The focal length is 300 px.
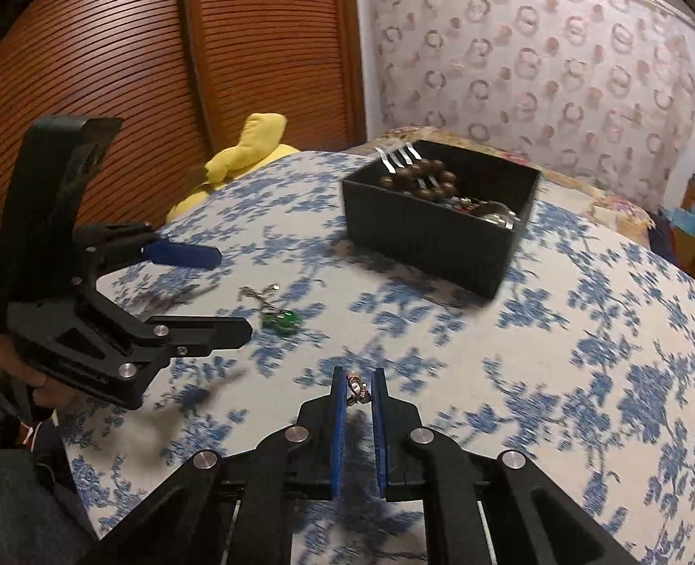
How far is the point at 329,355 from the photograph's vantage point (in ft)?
0.550

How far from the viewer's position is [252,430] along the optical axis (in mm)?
137

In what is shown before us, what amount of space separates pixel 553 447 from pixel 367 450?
9.7 cm

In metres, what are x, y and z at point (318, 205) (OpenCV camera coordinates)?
(-0.030, -0.081, 0.304)

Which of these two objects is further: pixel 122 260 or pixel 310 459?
pixel 122 260

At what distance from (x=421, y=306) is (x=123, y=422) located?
0.220m

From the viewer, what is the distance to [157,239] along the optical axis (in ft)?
0.574

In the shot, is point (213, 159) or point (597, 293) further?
point (213, 159)

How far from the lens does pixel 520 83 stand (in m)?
1.342

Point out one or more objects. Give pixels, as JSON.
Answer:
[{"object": "wooden slatted door", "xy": [120, 100]}, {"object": "small gold ring", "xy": [358, 391]}]

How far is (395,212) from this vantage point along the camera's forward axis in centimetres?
19.4

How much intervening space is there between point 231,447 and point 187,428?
3.3 cm

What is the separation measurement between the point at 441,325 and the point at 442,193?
0.362 feet

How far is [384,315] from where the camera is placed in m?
0.185

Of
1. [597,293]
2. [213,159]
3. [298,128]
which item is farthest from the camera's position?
[298,128]

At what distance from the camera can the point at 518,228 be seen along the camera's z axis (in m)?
0.147

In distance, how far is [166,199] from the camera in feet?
2.489

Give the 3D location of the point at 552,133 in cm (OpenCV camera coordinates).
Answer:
(131.3, -101.0, 141.3)
